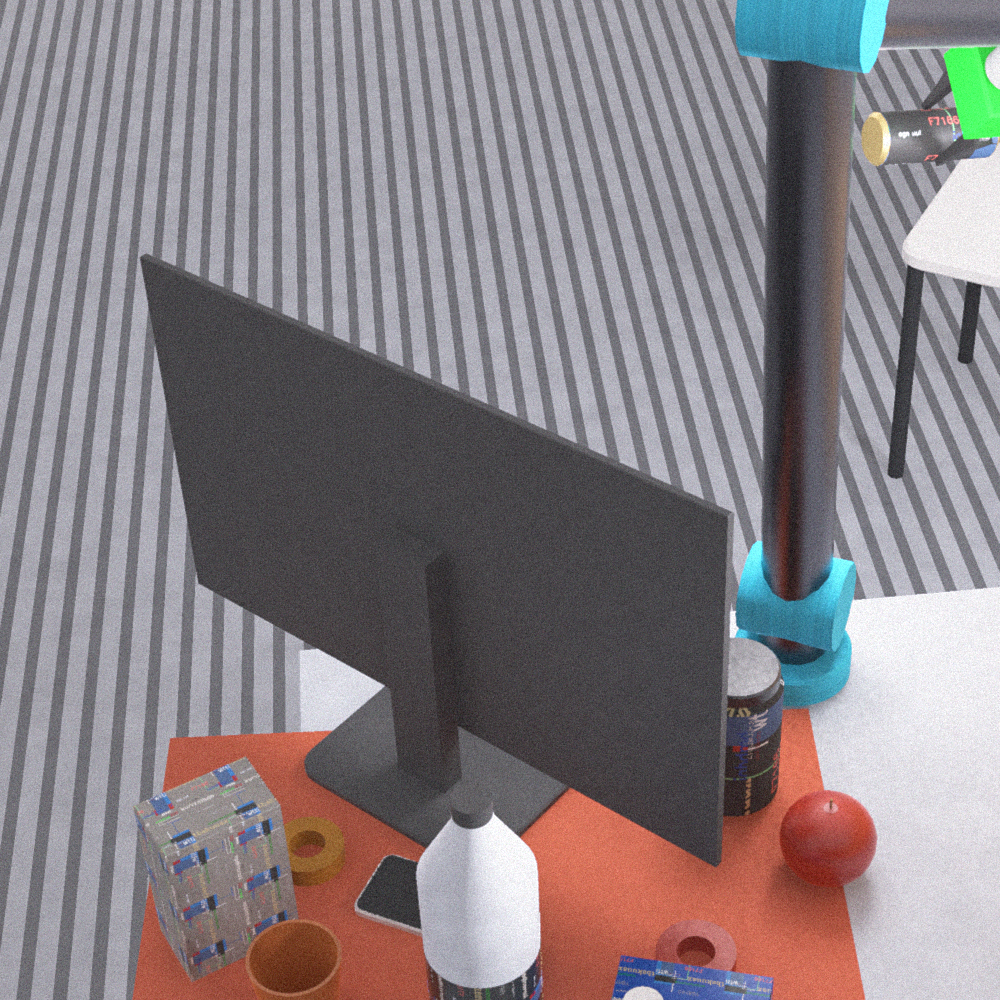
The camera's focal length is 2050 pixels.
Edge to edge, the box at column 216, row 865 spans 0.12 metres.
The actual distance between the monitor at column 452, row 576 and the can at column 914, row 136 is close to 0.70 metres.
